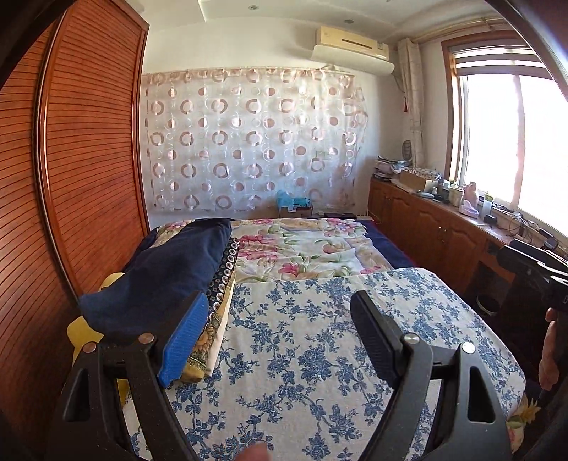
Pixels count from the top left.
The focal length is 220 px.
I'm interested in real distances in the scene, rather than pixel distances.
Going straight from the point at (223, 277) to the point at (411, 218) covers 176.8 cm.
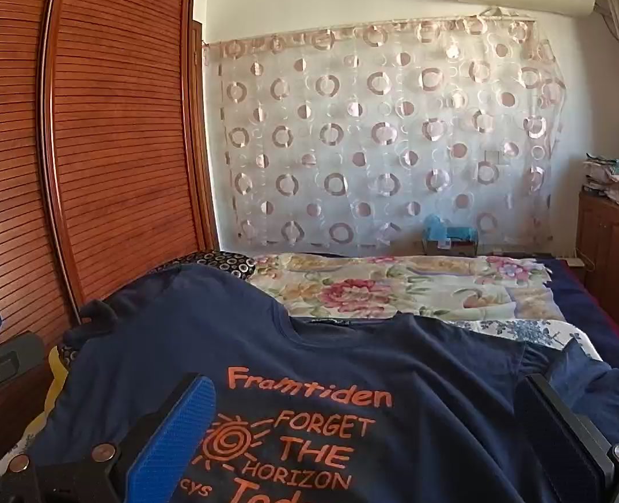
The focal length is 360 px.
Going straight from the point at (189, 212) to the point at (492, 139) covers 168.3 cm.
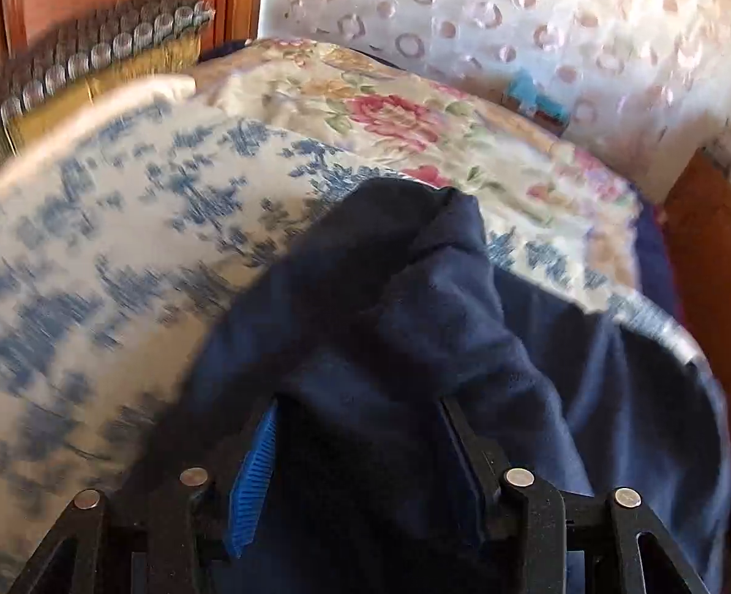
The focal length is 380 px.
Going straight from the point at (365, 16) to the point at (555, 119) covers 105.5 cm.
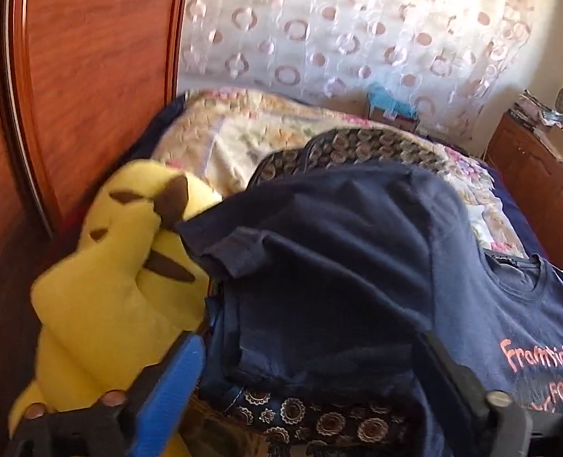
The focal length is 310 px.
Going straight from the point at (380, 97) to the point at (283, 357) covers 192.7 cm.
